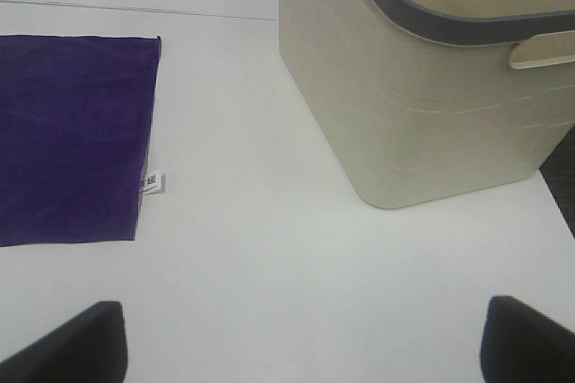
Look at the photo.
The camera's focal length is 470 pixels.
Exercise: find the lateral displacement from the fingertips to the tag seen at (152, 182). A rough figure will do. 14 centimeters left
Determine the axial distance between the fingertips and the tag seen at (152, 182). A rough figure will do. 34 centimeters
